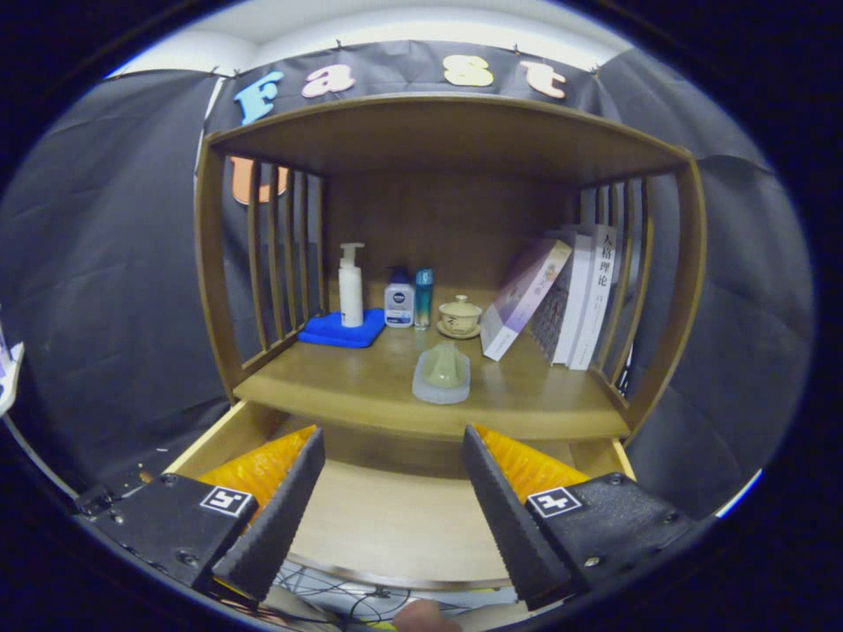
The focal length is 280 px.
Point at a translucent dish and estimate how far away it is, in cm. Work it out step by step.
Location: (442, 373)
Edges: (414, 370), (470, 375)
Apparent size = sqrt((470 - 414)^2 + (375 - 370)^2) = 56 px
Physical size ≈ 7.0 cm
Depth = focal length * physical size / apparent size = 280 * 7.0 / 56 = 35.0 cm
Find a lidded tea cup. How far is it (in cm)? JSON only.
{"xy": [460, 317], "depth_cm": 50.3}
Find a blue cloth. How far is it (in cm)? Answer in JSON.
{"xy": [341, 334], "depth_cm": 49.4}
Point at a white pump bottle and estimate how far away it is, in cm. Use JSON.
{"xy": [350, 284], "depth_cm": 52.3}
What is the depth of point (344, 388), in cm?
36.1
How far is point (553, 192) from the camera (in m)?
0.446
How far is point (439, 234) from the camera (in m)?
0.533
